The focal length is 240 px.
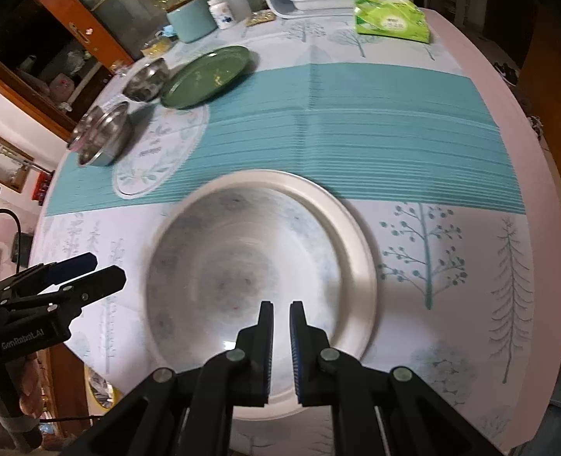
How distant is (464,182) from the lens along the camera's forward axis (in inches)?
7.08

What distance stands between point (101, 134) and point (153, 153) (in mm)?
205

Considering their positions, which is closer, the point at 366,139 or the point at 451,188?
the point at 451,188

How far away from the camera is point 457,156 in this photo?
19.0 centimetres

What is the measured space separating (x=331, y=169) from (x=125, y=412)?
23.1 centimetres

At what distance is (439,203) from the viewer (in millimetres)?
182

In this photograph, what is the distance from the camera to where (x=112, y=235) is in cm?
28.2

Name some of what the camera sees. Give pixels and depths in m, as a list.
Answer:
- table (395, 134): 0.217 m

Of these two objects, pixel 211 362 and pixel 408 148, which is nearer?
pixel 211 362

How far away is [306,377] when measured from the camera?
0.068m

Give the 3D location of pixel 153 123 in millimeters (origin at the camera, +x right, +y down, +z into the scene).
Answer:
(-223, -190, 348)

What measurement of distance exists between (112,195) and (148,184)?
0.307 ft

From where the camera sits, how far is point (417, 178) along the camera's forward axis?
19.5 centimetres

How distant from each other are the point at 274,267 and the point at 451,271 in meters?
0.155

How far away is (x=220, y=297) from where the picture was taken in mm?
207

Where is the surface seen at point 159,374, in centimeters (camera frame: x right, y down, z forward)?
(-4.1, 4.9, 6.1)

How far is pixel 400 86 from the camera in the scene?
0.238 meters

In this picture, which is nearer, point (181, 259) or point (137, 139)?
point (181, 259)
